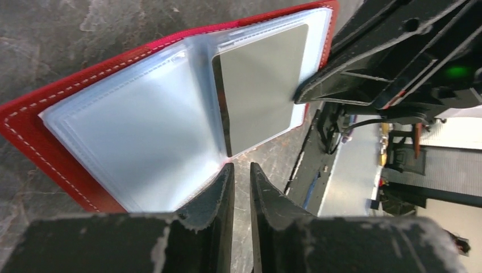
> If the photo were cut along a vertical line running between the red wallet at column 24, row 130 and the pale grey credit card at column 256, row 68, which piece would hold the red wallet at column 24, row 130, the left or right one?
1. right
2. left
2.
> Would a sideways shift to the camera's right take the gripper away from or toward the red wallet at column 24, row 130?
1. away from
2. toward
1.
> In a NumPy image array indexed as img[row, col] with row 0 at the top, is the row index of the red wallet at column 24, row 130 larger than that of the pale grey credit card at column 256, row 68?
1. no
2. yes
2.
